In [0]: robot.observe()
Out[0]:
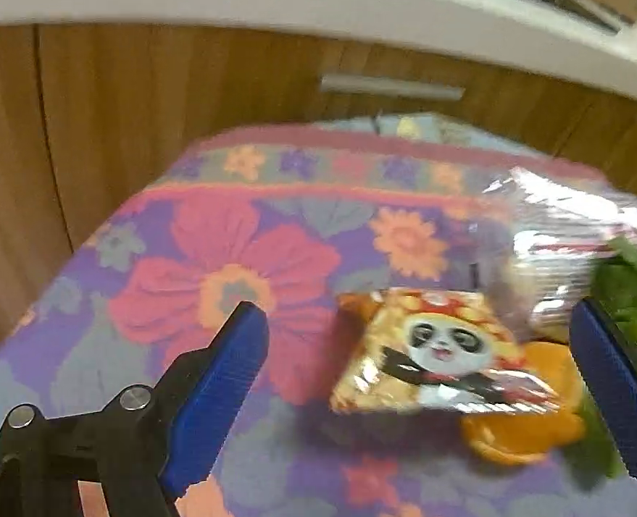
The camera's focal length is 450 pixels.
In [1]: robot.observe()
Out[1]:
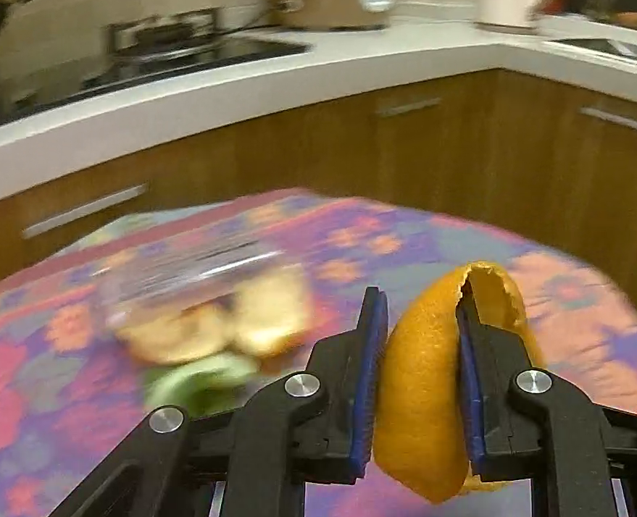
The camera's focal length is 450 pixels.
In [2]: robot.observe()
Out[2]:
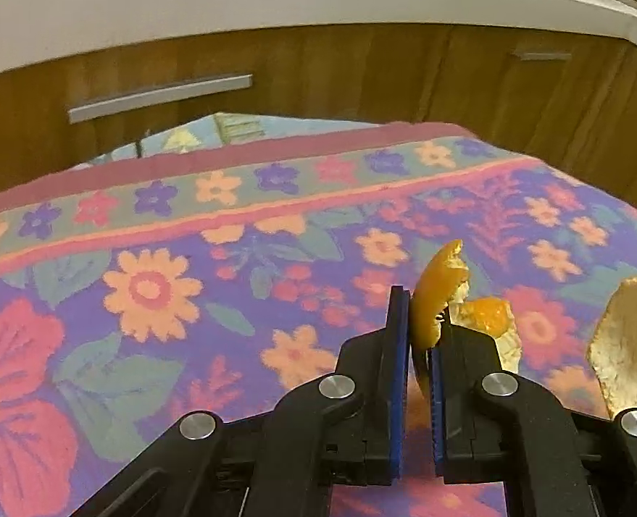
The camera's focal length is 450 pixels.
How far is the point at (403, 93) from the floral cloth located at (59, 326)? 38.4 centimetres or so.
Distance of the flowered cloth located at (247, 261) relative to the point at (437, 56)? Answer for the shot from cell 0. Close to 24.2 centimetres.
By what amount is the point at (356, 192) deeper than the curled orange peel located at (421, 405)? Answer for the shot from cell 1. 58.3 centimetres behind.
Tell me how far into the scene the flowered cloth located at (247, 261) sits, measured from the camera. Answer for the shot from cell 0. I'd say 24.0 centimetres.
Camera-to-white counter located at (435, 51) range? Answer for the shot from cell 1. Around 62.8 centimetres.
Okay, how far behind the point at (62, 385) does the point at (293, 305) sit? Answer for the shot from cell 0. Looks like 5.4 centimetres.
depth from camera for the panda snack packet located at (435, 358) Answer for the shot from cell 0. Close to 16.4 centimetres.
